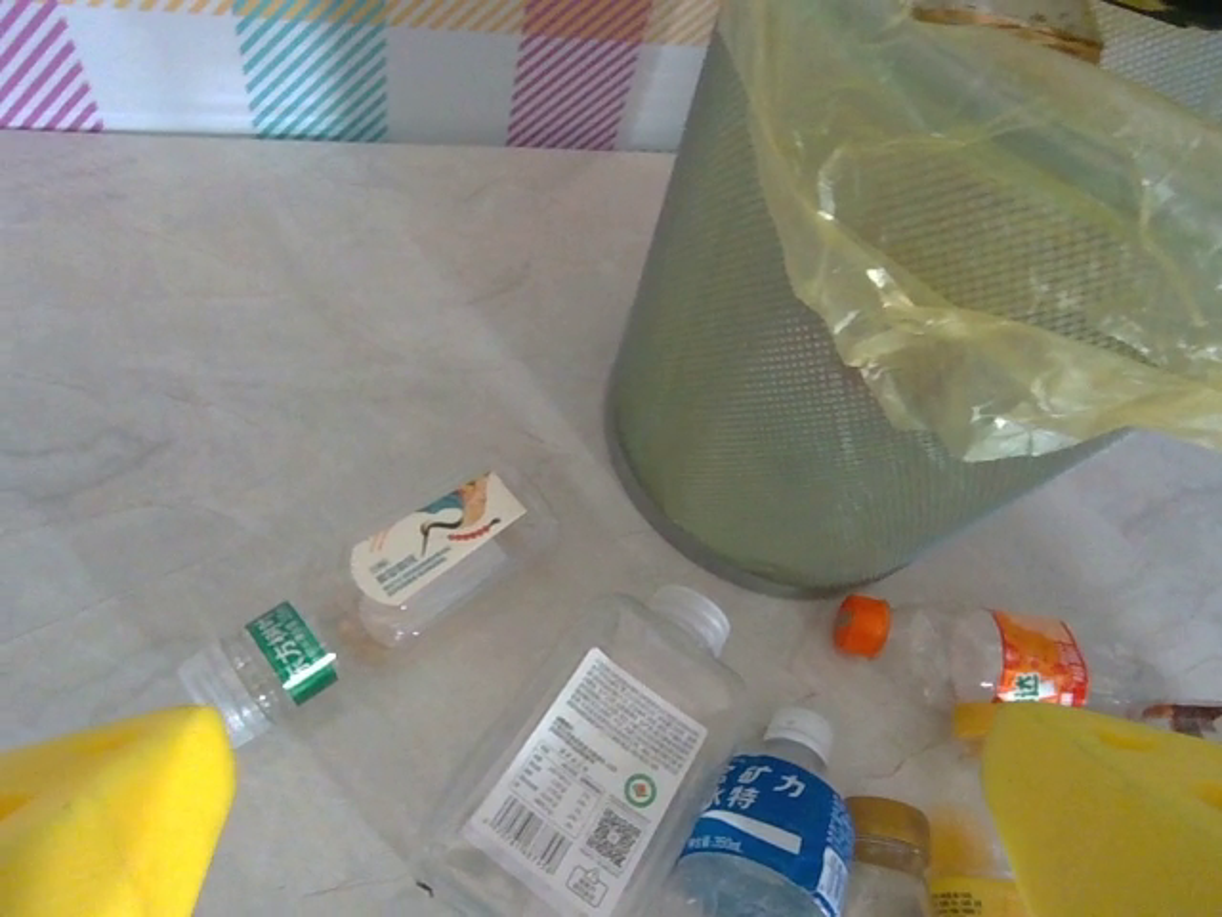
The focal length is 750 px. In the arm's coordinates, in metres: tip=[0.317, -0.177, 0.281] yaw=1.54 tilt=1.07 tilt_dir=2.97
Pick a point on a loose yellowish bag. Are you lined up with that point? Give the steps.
Loose yellowish bag: pixel (993, 287)
Where the gripper would land, going straight down: (454, 891)
Offset right in the picture ≈ 0.111 m
Offset up in the picture ≈ 0.125 m
Picture right, in the arm's axes = (cos(yaw), sin(yaw)) = (cos(1.54), sin(1.54)) = (0.031, 1.000)
Picture up, in the arm's axes = (-sin(yaw), cos(yaw)) = (-1.000, 0.031)
Move = offset right · picture right + offset up · picture up = 0.111 · (0.031, 1.000) + 0.125 · (-1.000, 0.031) = (-0.122, 0.115) m
New position = tip + move = (0.317, -0.177) + (-0.122, 0.115) = (0.195, -0.062) m
Distance to move = √((-0.122)² + 0.115²) = 0.168 m
Lined up (within 0.02 m)? 0.168 ≥ 0.02, so no
